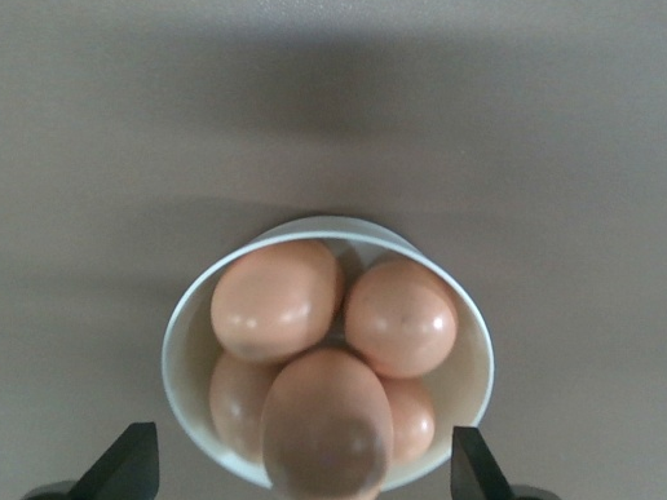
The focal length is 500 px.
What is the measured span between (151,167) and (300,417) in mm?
112

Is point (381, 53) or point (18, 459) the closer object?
point (381, 53)

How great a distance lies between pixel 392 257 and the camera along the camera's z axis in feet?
0.609

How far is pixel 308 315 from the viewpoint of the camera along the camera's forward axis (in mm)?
169

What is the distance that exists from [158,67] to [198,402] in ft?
0.417

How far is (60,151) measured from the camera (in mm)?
195

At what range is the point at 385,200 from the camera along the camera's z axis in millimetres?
198

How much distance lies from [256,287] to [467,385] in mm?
89

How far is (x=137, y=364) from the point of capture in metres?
0.237

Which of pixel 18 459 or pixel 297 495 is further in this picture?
pixel 18 459

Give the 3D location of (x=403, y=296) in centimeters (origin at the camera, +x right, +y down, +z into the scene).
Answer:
(2.3, 1.5, 16.5)

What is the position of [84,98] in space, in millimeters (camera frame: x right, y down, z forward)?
(-92, -56, 187)

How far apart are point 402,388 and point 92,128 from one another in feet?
0.504

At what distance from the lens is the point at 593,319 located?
0.219 meters

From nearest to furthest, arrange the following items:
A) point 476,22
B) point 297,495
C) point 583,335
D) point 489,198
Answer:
point 297,495, point 476,22, point 489,198, point 583,335

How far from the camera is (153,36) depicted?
177 mm

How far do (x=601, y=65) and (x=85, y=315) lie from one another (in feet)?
0.767

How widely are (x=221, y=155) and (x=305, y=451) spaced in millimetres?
112

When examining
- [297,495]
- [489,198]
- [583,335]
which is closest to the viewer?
[297,495]

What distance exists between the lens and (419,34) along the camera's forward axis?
0.174 meters

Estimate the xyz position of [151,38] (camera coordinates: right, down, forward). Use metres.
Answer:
(-0.064, -0.075, 0.177)

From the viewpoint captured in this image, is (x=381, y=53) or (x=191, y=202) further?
(x=191, y=202)

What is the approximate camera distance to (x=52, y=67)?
0.599 feet
